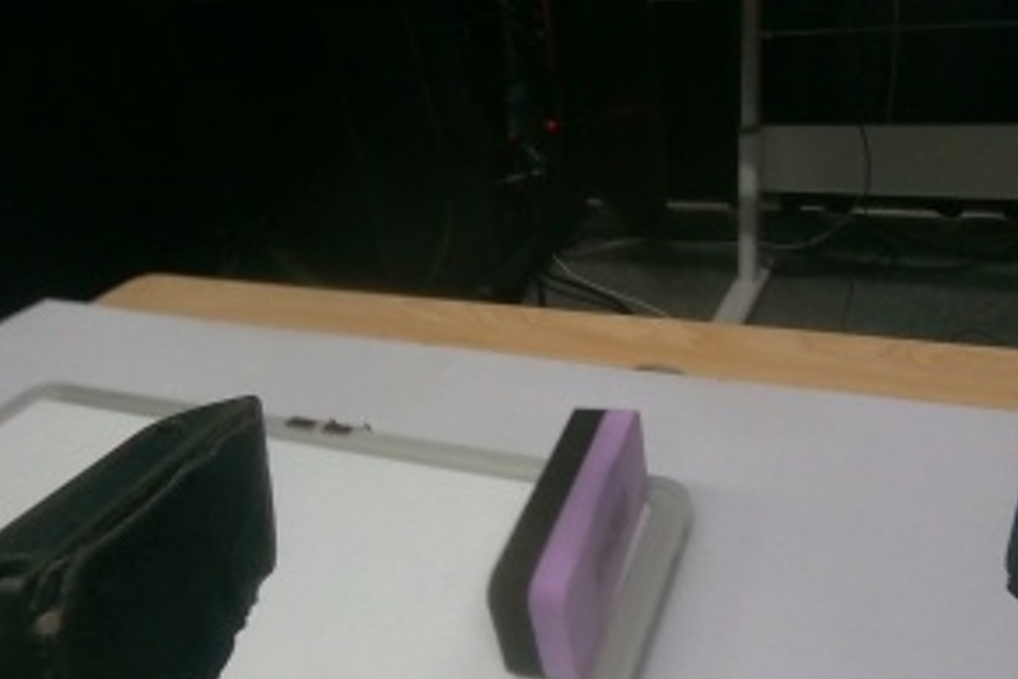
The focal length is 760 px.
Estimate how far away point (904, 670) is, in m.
0.27
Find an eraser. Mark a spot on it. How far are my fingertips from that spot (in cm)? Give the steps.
Where the fingertips would meet: pixel (622, 428), depth ≈ 11.2 cm
Eraser: pixel (554, 575), depth ≈ 25.3 cm
Forward = object depth − fingertip depth = 25.3 − 11.2 = 14.1 cm
Right of the fingertips ≈ -1.1 cm
Down from the fingertips ≈ 5.7 cm
Straight-line distance = √(forward² + right² + down²) = √(14.1² + (-1.1)² + 5.7²) = 15.2 cm
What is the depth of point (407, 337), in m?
0.57
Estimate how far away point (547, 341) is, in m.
0.54
